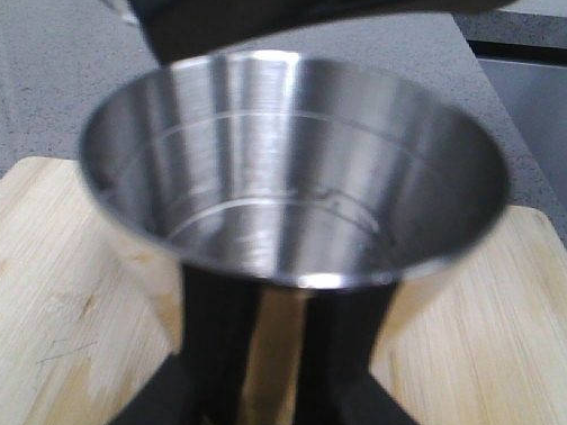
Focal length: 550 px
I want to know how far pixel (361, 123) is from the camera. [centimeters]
8.8 cm

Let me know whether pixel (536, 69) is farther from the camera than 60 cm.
yes

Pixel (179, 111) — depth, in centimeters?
8.1 cm

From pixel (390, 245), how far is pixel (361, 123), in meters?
0.021 m

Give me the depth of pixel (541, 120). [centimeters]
75.5 cm

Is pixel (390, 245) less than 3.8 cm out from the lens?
no

